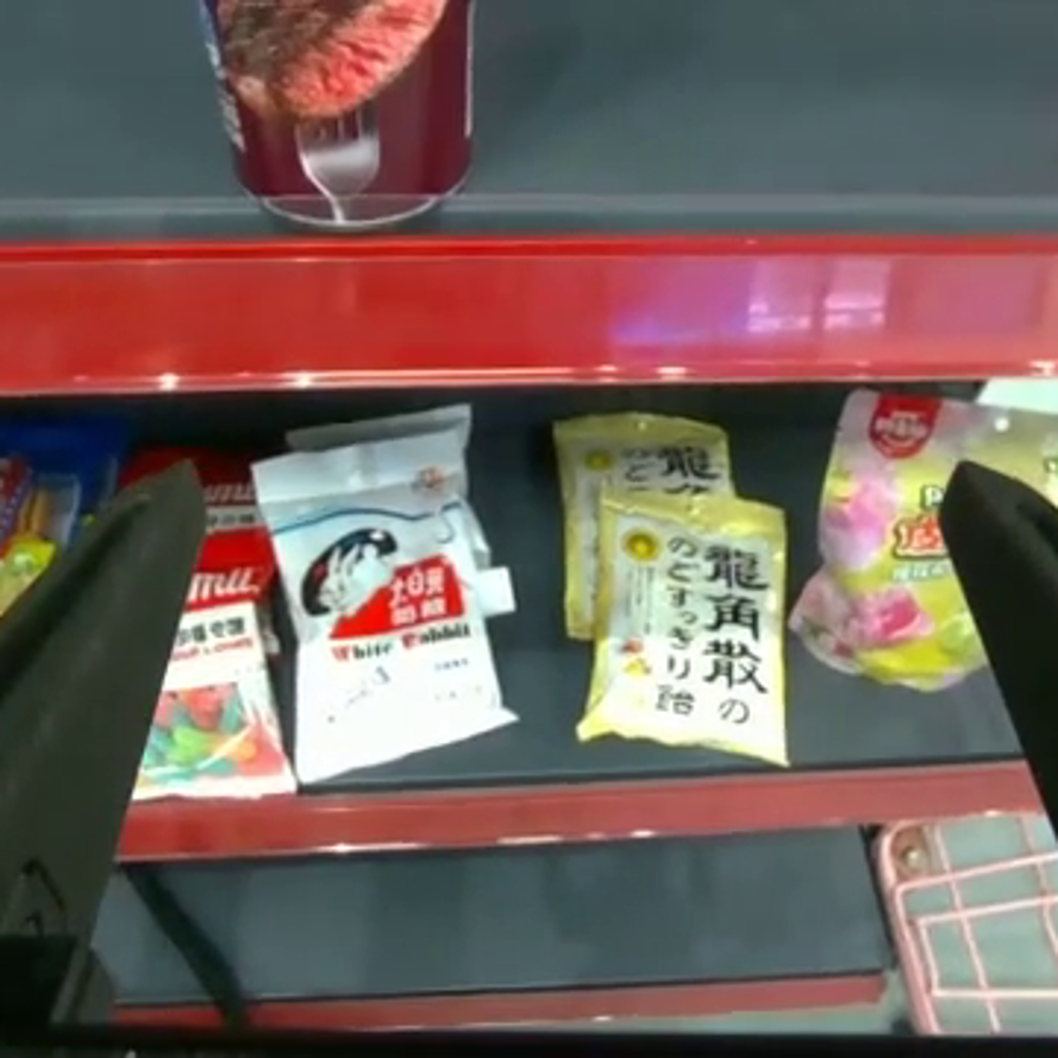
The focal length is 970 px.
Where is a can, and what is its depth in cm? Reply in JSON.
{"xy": [342, 72], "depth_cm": 22.0}
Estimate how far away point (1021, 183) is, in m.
0.28
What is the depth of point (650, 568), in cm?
66.3
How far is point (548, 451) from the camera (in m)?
0.75
